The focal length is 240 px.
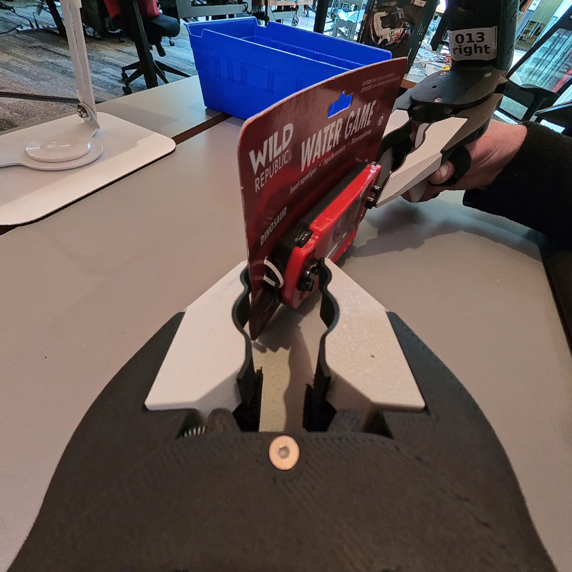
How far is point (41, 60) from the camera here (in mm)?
2496

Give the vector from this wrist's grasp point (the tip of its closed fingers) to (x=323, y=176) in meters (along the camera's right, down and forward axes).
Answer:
(0.024, -0.054, 0.001)

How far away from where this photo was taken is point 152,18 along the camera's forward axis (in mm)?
1943

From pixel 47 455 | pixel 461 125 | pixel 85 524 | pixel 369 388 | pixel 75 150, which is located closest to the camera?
pixel 85 524

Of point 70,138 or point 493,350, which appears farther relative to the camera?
point 70,138

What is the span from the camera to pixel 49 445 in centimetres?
13.3

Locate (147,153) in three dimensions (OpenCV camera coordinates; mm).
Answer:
(-181, -174, 315)

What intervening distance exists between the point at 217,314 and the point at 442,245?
0.973 ft

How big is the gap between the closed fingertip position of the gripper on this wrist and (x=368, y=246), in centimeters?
15.3

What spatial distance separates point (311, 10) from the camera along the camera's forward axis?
385.5 cm

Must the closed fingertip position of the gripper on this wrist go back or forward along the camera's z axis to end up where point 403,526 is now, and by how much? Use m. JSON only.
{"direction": "back", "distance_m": 0.112}

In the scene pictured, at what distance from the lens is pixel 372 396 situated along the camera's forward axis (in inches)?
2.50

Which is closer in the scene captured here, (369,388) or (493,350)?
(369,388)

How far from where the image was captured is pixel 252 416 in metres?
0.155

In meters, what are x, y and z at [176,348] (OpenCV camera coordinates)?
(-0.035, 0.020, 0.077)

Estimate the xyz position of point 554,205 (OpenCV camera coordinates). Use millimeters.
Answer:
(304, -91, 272)

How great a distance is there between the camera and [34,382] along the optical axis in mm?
150

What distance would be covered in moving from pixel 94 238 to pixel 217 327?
216 mm

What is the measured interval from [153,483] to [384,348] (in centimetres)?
6.7

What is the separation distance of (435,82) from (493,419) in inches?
12.01

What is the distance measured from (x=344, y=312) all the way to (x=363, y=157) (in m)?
0.157

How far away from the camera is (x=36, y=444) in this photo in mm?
133

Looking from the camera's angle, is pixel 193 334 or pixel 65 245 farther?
pixel 65 245

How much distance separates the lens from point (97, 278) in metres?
0.200

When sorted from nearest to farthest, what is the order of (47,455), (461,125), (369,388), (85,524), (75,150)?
(85,524)
(369,388)
(47,455)
(461,125)
(75,150)

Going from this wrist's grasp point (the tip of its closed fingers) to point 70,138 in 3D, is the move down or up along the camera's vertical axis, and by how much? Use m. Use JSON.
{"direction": "up", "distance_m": 0.168}

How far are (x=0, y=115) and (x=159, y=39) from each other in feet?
4.526
